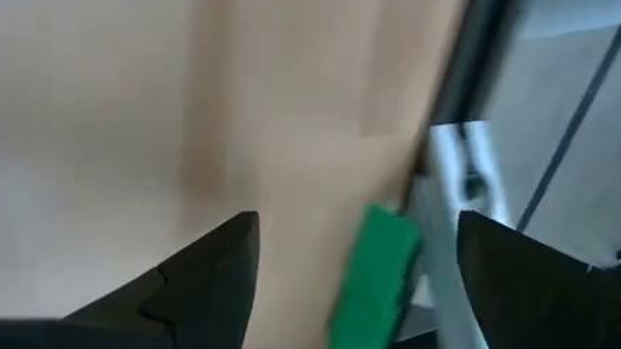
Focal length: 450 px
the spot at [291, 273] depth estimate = 14.5 cm
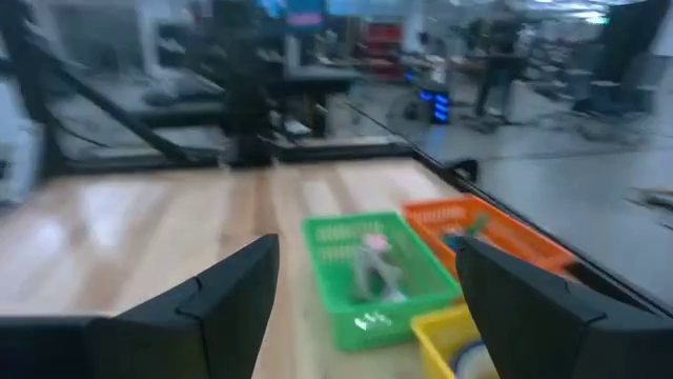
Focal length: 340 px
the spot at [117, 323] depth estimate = 4.0 cm
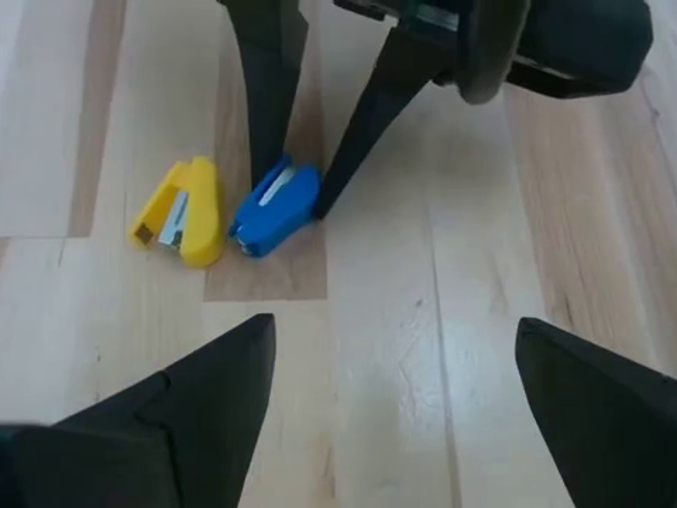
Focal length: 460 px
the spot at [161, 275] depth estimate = 17.5 cm
